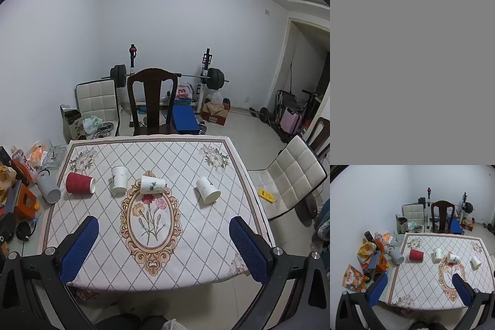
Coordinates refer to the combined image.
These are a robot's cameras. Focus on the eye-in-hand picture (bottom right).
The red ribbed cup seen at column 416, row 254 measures 4.0 in across.
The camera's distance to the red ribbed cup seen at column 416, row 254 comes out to 22.0 in.
